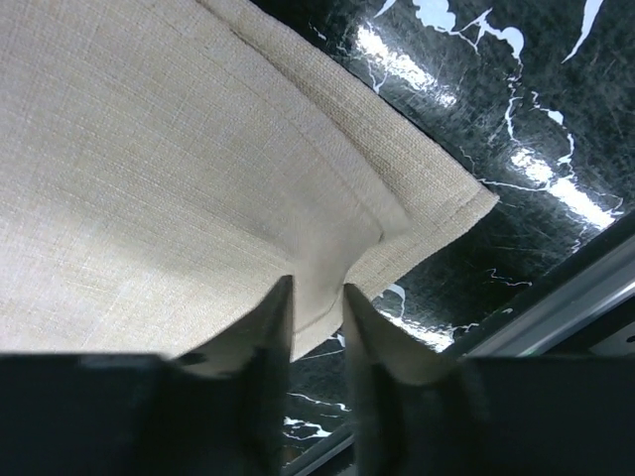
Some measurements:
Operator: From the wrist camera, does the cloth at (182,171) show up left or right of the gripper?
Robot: left
